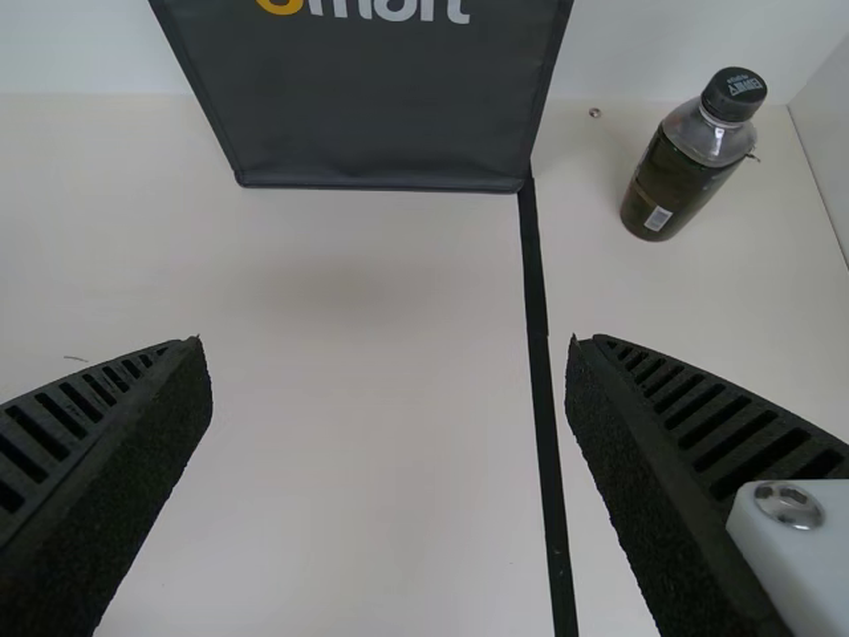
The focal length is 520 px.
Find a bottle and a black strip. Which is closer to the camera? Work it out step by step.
Bottle: pixel (706, 138), depth ≈ 40.0 cm
Black strip: pixel (528, 224), depth ≈ 52.1 cm
Compare the depths: 40.0 < 52.1
Closer: bottle
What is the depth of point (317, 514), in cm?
40.4
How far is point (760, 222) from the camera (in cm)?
52.4
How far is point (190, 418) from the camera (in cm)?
10.3
